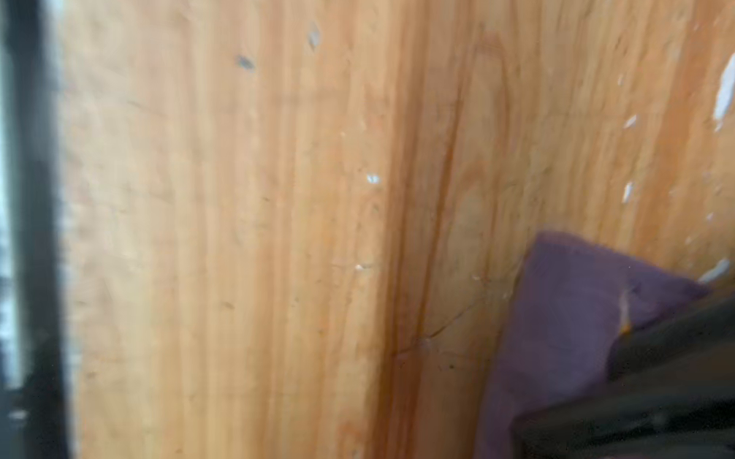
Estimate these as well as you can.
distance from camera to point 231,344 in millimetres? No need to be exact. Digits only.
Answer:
105
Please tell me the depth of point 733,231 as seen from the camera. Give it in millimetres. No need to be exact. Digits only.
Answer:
119
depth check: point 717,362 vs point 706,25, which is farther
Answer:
point 706,25
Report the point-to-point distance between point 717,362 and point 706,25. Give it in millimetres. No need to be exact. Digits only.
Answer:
81
